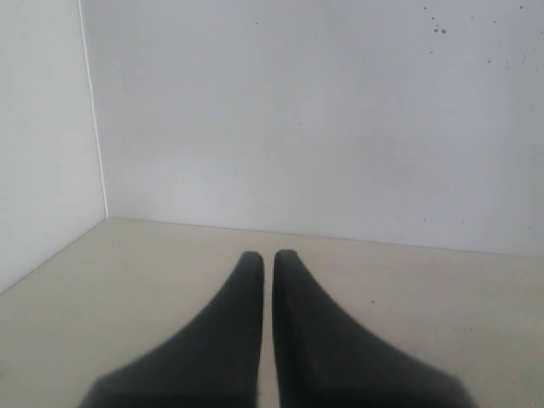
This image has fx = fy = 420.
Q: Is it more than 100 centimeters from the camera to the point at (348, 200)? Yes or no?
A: No
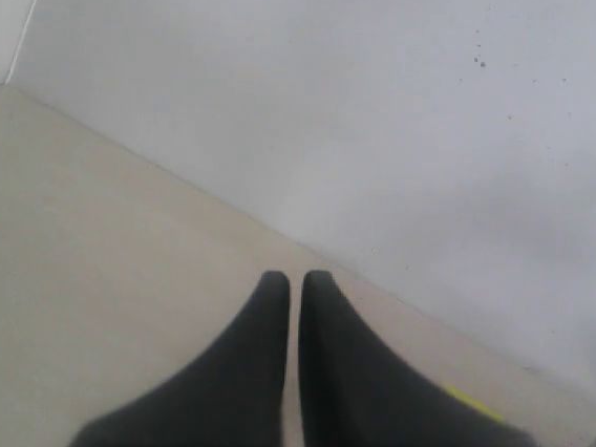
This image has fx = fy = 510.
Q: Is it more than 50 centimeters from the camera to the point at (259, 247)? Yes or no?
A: Yes
